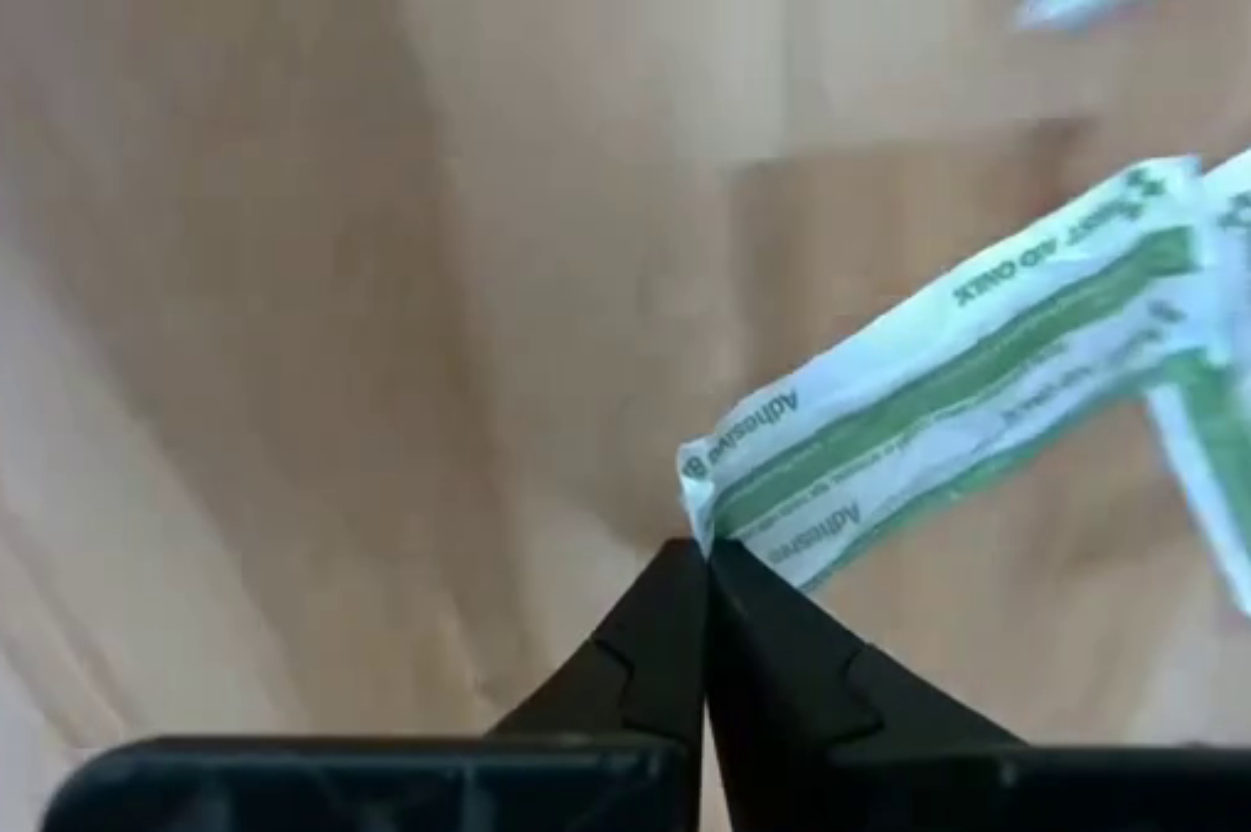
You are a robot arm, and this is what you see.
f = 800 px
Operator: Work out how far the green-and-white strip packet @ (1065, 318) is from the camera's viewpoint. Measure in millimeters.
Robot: 104
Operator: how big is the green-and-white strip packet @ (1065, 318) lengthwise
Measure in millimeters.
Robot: 77
